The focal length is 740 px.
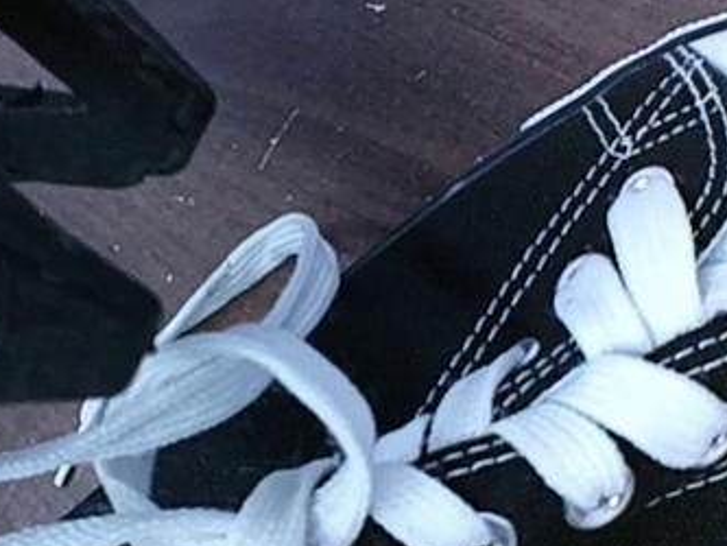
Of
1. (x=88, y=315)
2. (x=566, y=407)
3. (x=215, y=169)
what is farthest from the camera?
(x=215, y=169)

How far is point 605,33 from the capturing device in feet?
0.527

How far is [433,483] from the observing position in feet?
0.270

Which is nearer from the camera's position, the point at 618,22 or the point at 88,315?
the point at 88,315

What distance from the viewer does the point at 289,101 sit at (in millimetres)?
188

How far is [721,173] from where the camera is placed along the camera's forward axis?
0.327 feet

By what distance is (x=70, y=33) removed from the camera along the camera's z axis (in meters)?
0.081

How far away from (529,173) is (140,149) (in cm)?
6.5

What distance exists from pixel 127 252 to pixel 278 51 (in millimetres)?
68

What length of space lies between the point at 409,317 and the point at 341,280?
0.057ft

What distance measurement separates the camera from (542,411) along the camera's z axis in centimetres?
8.7

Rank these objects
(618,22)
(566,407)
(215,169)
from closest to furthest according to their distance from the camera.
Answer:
(566,407) < (618,22) < (215,169)

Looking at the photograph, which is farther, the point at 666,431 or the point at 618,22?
the point at 618,22

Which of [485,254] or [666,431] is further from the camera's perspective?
[485,254]

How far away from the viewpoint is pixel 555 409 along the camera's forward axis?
0.087 m

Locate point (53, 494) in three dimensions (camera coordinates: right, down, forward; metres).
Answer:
(-0.082, 0.057, 0.177)

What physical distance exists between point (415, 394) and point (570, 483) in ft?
0.132

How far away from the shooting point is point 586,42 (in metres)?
0.162

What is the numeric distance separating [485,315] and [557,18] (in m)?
0.088

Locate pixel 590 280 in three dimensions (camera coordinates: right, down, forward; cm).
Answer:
(3.1, 0.1, 9.9)

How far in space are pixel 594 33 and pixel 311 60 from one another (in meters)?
0.073

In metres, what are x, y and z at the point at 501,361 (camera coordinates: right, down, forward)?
(0.019, 0.012, 0.102)

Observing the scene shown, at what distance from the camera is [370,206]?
16.9 cm
